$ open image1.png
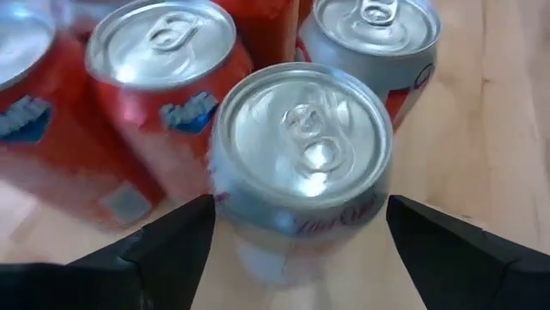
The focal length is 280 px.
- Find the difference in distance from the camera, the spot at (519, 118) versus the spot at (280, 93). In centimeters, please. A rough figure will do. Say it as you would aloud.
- Sixteen centimetres
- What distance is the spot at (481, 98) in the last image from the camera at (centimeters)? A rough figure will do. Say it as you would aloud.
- Twenty-seven centimetres
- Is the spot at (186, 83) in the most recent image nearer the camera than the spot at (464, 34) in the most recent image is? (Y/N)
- Y
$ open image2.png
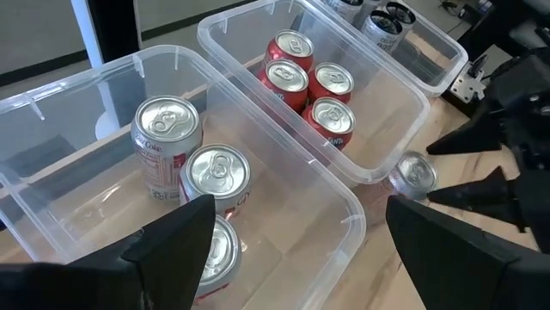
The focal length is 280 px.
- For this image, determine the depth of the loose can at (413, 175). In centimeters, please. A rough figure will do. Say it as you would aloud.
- Thirty-one centimetres
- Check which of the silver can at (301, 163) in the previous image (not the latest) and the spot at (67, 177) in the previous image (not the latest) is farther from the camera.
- The spot at (67, 177) in the previous image (not the latest)
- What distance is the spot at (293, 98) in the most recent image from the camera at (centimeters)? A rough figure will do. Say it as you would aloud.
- Thirty-three centimetres
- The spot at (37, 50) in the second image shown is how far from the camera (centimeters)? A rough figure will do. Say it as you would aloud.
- One hundred thirty-seven centimetres
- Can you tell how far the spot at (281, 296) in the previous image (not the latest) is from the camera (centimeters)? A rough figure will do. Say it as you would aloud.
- Seventeen centimetres
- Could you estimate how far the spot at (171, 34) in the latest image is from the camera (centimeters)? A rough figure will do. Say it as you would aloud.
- One hundred seventy-two centimetres
